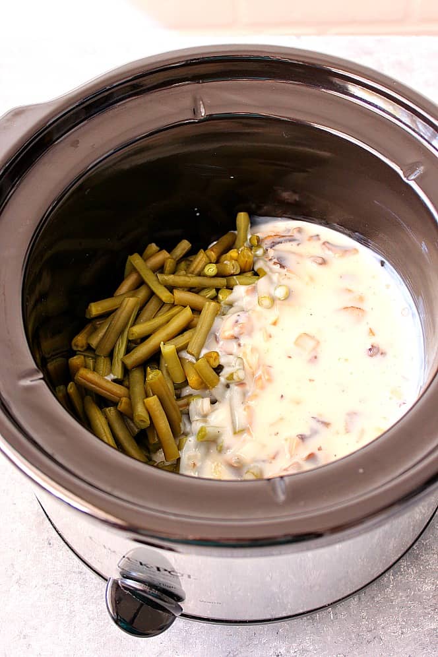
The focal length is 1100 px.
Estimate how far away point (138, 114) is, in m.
0.592
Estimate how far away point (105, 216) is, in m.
0.608
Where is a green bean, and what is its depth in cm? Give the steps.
Position in the image: (123, 346)
Opposite edges: (114, 377), (135, 303)
Size in pixels = √((135 − 114)² + (377 − 303)²) = 77 px
True size ≈ 4.2 cm
Depth = focal length × true size ÷ size in pixels = 1100 × 4.2 ÷ 77 = 60.0 cm
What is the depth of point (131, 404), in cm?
58.4
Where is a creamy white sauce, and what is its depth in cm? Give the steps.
Position in the image: (307, 358)
Opposite edges: (231, 477), (372, 251)
Size in pixels = √((372 − 231)² + (477 − 251)²) = 266 px
True size ≈ 14.1 cm
Depth = focal length × true size ÷ size in pixels = 1100 × 14.1 ÷ 266 = 58.3 cm
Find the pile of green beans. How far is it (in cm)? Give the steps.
Position in the image: (153, 343)
Opposite edges: (101, 438), (240, 212)
Size in pixels = √((240 − 101)² + (438 − 212)²) = 265 px
True size ≈ 14.5 cm
Depth = focal length × true size ÷ size in pixels = 1100 × 14.5 ÷ 265 = 60.2 cm
